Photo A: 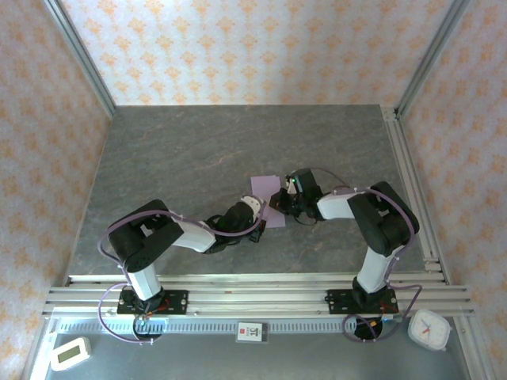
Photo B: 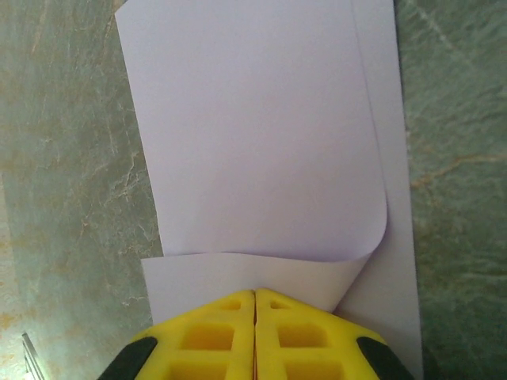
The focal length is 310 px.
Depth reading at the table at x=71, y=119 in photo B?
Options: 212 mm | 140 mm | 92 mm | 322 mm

212 mm

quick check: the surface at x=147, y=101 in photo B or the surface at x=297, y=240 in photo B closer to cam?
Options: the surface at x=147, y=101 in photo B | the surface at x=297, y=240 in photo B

the surface at x=297, y=240 in photo B

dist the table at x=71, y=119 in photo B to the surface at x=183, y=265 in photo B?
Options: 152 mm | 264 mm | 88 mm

152 mm

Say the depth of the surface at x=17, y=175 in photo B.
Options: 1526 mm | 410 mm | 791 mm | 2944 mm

410 mm

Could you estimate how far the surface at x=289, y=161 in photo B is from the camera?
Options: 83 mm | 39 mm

83 mm

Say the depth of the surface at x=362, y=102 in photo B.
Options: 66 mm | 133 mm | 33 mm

66 mm

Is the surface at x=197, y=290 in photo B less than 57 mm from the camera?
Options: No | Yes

No

